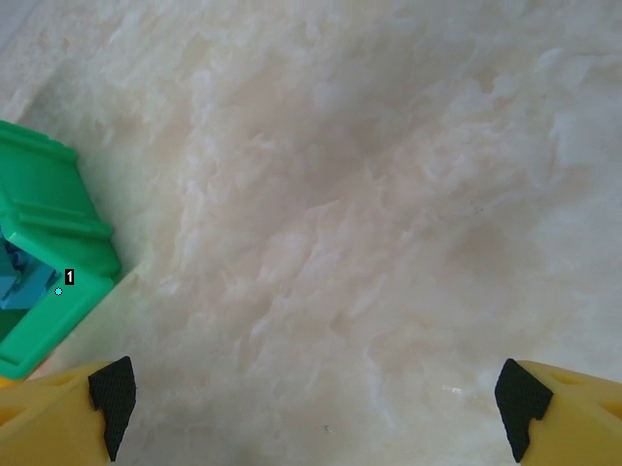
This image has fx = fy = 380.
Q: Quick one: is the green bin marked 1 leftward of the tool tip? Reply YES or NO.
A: YES.
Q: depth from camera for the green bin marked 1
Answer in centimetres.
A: 25.9
